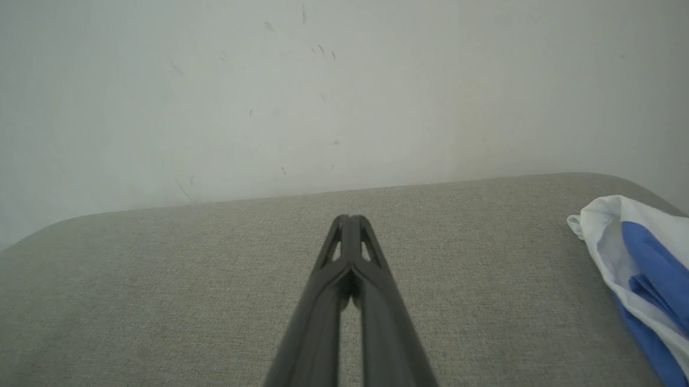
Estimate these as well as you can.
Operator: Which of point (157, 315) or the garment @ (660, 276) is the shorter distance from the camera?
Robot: the garment @ (660, 276)
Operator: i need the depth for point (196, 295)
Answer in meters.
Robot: 0.29 m
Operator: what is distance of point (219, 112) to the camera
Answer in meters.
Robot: 0.57 m
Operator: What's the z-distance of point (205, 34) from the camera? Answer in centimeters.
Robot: 51 cm
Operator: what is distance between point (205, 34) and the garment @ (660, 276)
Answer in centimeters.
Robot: 64 cm
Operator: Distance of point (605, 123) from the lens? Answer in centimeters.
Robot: 46 cm
